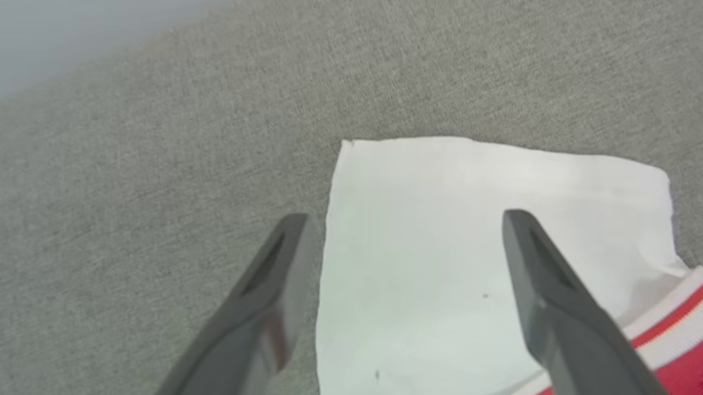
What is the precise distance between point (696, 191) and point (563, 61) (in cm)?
7.6

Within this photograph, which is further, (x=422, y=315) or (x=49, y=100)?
(x=49, y=100)

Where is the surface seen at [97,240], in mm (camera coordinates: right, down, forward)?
(-108, 18, 224)

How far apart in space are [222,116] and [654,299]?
19.4cm

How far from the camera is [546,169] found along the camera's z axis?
7.31 inches

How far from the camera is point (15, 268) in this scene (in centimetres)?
23.0

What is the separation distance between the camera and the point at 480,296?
0.593 feet

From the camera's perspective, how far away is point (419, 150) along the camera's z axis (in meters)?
0.20

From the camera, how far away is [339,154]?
0.680 ft

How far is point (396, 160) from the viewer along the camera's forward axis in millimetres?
201

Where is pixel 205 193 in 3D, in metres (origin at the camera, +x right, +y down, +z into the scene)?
(-0.062, -0.002, 0.217)

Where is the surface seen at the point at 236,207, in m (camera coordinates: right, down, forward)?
(-0.047, 0.004, 0.212)

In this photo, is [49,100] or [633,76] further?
[49,100]

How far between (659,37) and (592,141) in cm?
6.1

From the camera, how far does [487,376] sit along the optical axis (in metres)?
0.18

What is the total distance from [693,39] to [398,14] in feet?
0.44

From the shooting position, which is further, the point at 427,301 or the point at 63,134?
the point at 63,134

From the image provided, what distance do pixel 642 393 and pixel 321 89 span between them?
0.589 feet

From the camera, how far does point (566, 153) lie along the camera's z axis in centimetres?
18.7

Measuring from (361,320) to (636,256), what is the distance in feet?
0.35

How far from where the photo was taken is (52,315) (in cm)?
22.1
